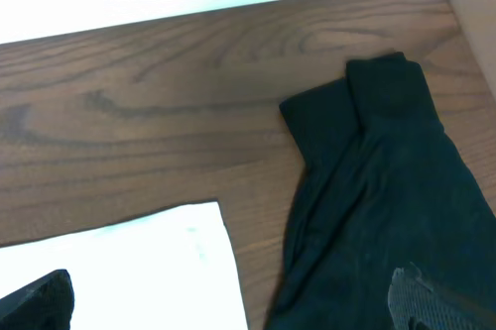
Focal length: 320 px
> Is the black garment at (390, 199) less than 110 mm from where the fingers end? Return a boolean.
false
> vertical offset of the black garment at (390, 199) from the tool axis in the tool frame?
down by 67 mm
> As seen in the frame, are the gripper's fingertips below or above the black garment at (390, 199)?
below
